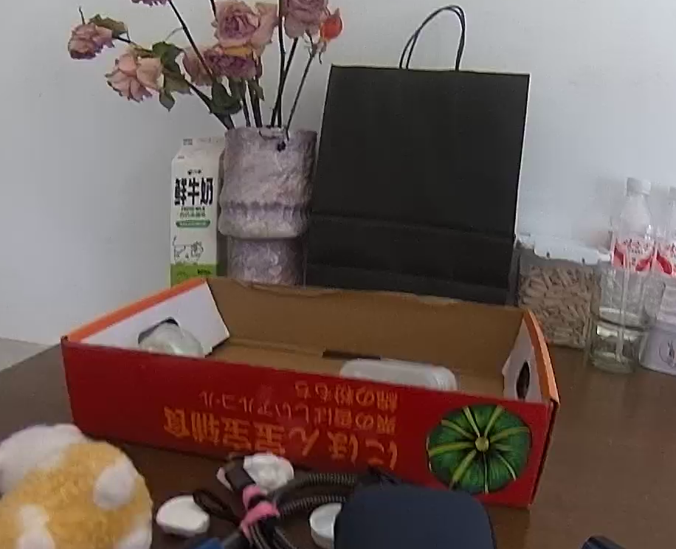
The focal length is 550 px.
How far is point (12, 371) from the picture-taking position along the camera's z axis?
0.493 meters

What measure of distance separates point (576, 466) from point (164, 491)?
11.09 inches

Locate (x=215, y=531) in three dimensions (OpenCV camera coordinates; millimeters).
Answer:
(-69, 134, 266)

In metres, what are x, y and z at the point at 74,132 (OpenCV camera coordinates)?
(-0.505, -0.299, 0.957)

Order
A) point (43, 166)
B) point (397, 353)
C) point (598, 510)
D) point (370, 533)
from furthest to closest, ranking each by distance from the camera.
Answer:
1. point (43, 166)
2. point (397, 353)
3. point (598, 510)
4. point (370, 533)

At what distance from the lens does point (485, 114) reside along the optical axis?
628 millimetres

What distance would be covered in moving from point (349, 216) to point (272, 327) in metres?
0.204

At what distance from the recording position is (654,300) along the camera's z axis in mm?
586

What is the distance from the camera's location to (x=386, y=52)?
76.6 cm

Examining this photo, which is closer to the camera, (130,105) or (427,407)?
(427,407)

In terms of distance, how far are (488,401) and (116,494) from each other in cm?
19.7

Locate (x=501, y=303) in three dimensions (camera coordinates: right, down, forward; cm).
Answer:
(19.7, 3.2, 64.8)

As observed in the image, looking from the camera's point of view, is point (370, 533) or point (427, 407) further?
point (427, 407)

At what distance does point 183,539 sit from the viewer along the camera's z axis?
0.840ft

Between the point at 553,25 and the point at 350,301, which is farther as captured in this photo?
the point at 553,25

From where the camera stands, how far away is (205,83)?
76.4cm

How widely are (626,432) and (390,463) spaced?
23.5cm

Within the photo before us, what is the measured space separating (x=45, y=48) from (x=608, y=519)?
1.210 meters

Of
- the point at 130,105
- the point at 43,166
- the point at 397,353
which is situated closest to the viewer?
the point at 397,353

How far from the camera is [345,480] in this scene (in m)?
0.301

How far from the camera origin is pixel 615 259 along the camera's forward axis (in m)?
0.638

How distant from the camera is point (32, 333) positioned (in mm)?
1070

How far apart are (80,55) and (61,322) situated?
22.35 inches
